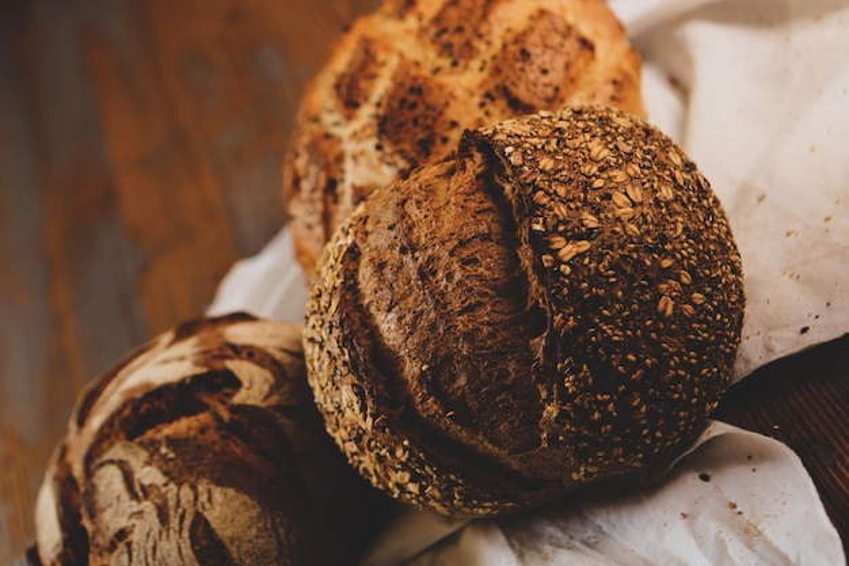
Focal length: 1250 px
I'd like to know the distance between the round seeded bread loaf at pixel 528,315 and the spot at 227,439. Round it. 18 cm
does the spot at 258,344 sit closer to the lens than the round seeded bread loaf at pixel 528,315 does
Return a boolean. False
Could you estimate how far the spot at 586,365 is from the camera? Round it. 53 cm
What is the depth value of the spot at 227,439? Round it. 62 cm
Judge whether the spot at 186,430 lies more than 40 cm away from the camera. Return a boolean. True
